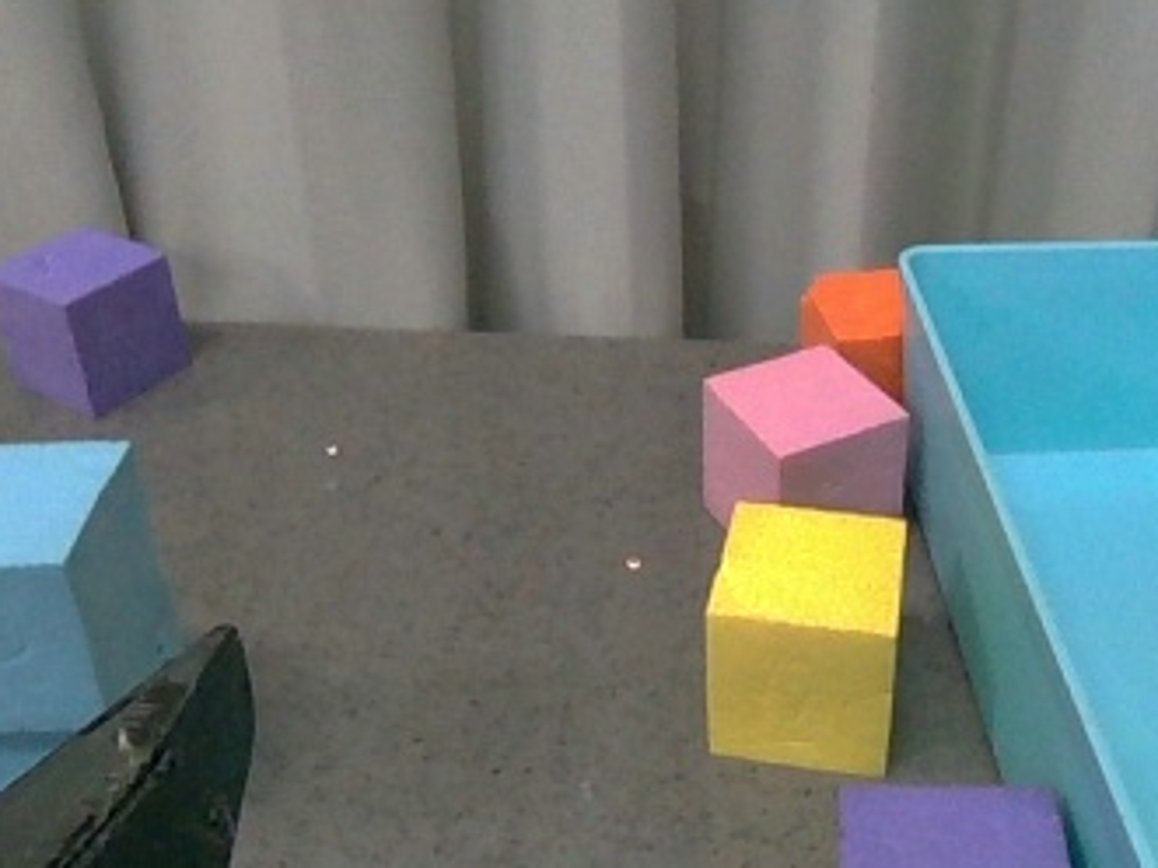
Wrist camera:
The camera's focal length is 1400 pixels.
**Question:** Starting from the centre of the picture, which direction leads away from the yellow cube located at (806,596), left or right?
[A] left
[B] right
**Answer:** A

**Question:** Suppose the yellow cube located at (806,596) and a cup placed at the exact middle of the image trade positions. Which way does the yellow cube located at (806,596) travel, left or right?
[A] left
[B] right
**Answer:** A

